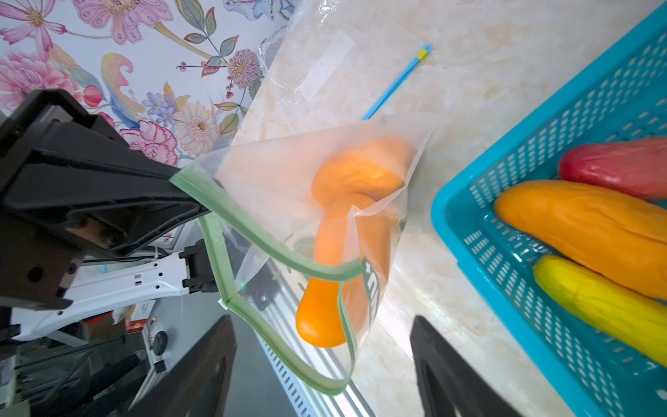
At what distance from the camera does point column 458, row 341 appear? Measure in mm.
306 mm

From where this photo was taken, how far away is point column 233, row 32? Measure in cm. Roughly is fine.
54 cm

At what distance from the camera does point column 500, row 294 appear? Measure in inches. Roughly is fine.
8 in

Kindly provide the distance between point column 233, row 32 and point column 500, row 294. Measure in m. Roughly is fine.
0.67 m

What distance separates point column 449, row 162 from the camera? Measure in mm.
334 mm

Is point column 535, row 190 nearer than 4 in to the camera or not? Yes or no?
No

